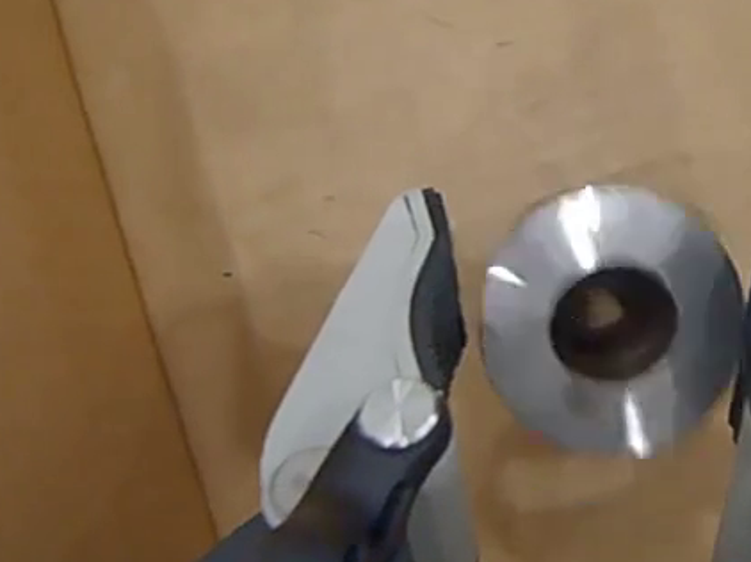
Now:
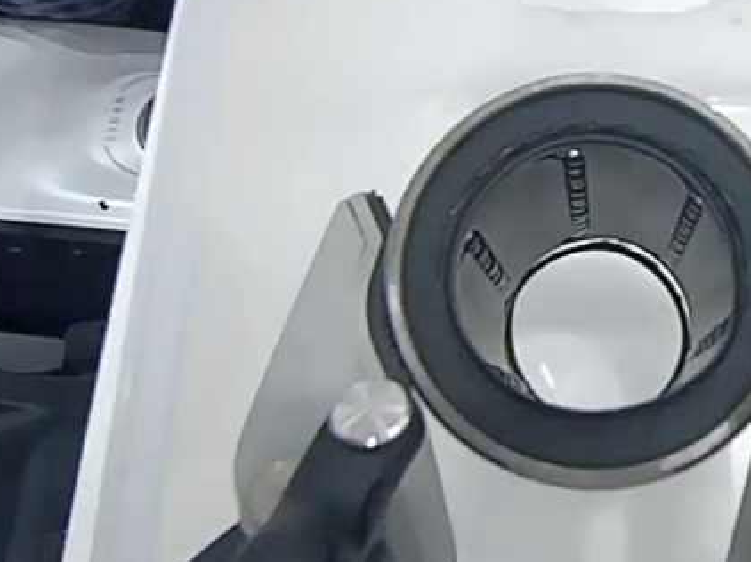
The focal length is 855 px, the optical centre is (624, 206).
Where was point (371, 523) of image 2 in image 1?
on the gripper
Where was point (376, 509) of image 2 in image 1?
on the gripper
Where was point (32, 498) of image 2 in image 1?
out of view
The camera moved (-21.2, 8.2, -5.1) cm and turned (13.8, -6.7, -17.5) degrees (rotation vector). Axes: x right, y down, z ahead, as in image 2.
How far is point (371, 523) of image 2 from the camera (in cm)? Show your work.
Match in image 1: it moves with the camera, so can't triangulate
Depth by eye ≈ 8.0 cm
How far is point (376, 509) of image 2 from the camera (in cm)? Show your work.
Match in image 1: it moves with the camera, so can't triangulate
Depth by eye ≈ 8.1 cm
